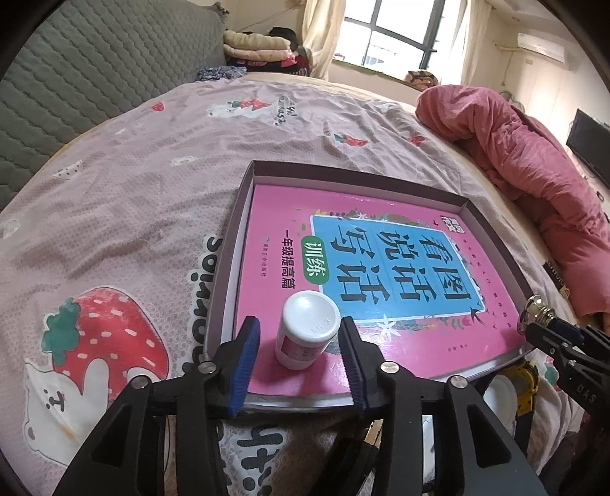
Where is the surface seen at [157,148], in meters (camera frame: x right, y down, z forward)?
(-0.215, -0.168, 0.275)

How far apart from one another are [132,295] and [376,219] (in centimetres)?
23.5

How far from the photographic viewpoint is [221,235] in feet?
0.63

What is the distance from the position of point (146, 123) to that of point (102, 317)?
44.0 cm

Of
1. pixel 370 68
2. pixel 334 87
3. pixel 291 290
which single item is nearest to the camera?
pixel 291 290

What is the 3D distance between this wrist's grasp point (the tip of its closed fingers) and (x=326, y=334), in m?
0.04

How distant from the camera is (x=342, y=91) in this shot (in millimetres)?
999

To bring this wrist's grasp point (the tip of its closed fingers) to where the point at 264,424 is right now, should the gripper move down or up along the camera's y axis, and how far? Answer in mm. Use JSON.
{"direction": "down", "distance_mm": 52}

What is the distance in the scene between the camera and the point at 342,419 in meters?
0.11

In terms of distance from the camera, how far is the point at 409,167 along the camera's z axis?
1.267 ft

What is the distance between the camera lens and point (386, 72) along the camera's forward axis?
2000 mm

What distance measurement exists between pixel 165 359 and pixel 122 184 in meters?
0.21

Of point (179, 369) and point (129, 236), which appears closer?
point (179, 369)

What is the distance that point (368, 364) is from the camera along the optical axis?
7.8cm

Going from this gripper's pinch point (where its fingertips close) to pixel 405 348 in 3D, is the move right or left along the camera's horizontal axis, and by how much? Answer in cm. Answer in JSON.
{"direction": "right", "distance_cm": 7.3}

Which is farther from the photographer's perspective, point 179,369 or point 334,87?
point 334,87

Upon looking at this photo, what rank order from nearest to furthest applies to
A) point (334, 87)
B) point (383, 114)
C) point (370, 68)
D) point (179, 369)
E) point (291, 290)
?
point (179, 369) < point (291, 290) < point (383, 114) < point (334, 87) < point (370, 68)

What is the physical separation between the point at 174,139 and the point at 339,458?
1.420 feet

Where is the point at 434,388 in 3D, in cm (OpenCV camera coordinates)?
(4.7, 4.4, 6.4)

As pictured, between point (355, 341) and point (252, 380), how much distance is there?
65 mm

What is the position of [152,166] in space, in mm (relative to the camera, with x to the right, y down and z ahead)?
(-192, -123, 241)

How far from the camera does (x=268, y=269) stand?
17.2 cm

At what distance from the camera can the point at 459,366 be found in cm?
13.6

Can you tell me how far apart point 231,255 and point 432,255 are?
19.2cm

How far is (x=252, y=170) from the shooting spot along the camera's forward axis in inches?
8.91

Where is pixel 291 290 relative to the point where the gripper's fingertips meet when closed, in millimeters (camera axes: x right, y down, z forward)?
(-7, -15, 33)

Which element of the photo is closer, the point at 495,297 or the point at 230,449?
the point at 230,449
